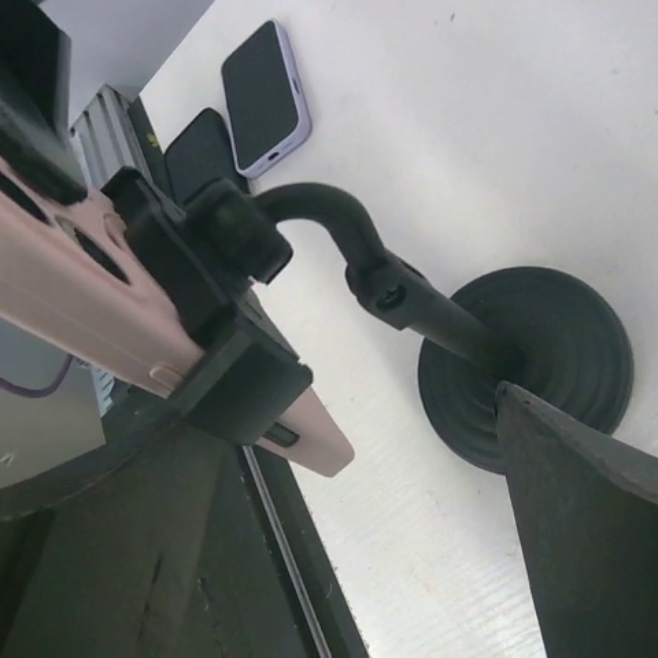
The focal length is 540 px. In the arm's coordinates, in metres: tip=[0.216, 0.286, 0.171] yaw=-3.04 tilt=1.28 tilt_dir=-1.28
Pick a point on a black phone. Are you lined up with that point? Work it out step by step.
Black phone: at (199, 154)
Spot straight below the gripper: (359, 399)
Offset right in the picture ≈ -0.266 m
Offset up in the picture ≈ 0.288 m
Picture right, in the arm's axes = (cos(yaw), sin(yaw)) = (cos(-3.04), sin(-3.04)) = (-0.995, -0.101)
Picture up, in the arm's axes = (-sin(yaw), cos(yaw)) = (0.101, -0.995)
Move = offset right * picture right + offset up * picture up = -0.266 * (-0.995, -0.101) + 0.288 * (0.101, -0.995) = (0.294, -0.260) m
New position = tip + move = (0.216, 0.286) + (0.294, -0.260) = (0.510, 0.026) m
Length of the move = sqrt(0.294^2 + (-0.260)^2) = 0.392 m
Lined up (within 0.02 m)? 0.392 >= 0.02, so no
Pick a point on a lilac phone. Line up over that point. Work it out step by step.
Lilac phone: at (263, 111)
Spot straight below the gripper: (359, 399)
Offset right in the picture ≈ -0.185 m
Offset up in the picture ≈ 0.295 m
Picture right, in the arm's axes = (cos(yaw), sin(yaw)) = (cos(-3.04), sin(-3.04)) = (-0.995, -0.101)
Picture up, in the arm's axes = (-sin(yaw), cos(yaw)) = (0.101, -0.995)
Move = offset right * picture right + offset up * picture up = -0.185 * (-0.995, -0.101) + 0.295 * (0.101, -0.995) = (0.214, -0.275) m
New position = tip + move = (0.216, 0.286) + (0.214, -0.275) = (0.430, 0.011) m
Length of the move = sqrt(0.214^2 + (-0.275)^2) = 0.348 m
Lined up before moving (within 0.02 m)? 0.348 >= 0.02, so no
